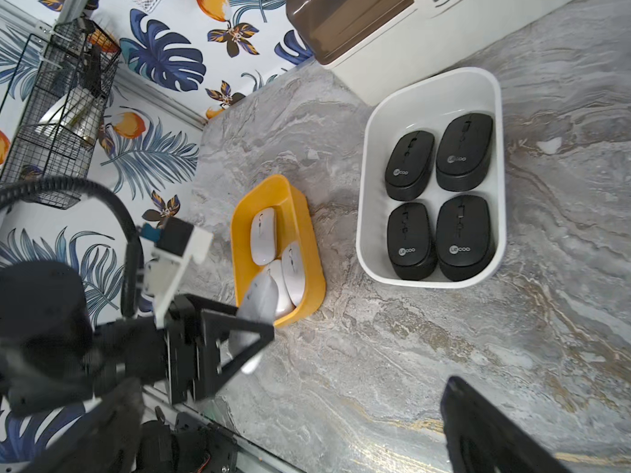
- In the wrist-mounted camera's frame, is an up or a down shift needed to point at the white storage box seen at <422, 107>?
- up
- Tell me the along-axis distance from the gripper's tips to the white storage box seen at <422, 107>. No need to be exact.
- approximately 38 cm
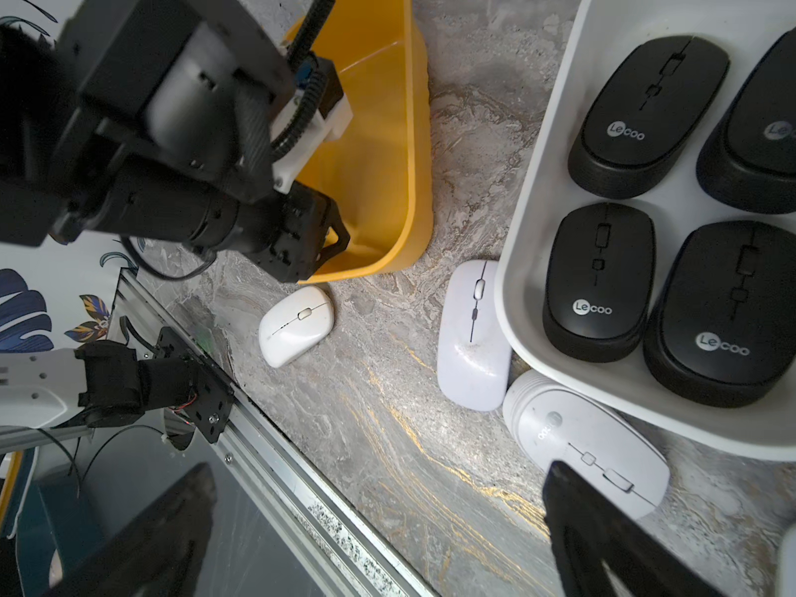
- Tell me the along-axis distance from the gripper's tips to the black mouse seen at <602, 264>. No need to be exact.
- approximately 13 cm
